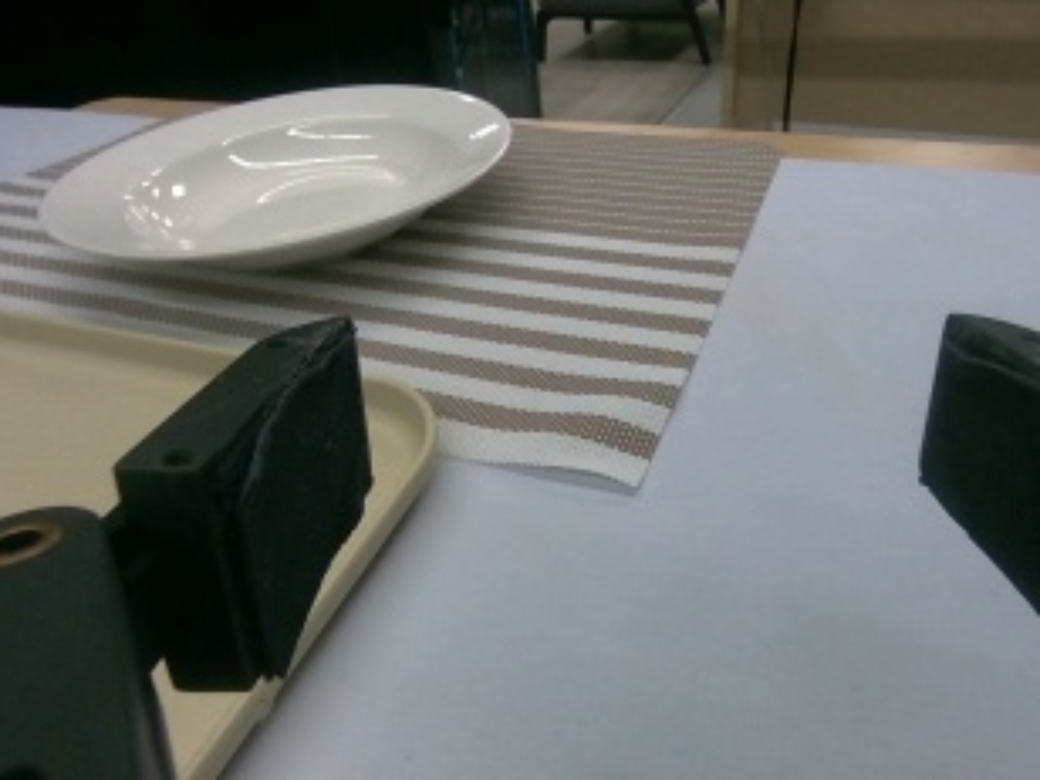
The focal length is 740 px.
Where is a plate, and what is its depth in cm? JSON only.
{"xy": [278, 163], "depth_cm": 40.6}
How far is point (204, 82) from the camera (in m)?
1.190
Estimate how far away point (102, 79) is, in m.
1.063
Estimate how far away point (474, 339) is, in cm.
27.4
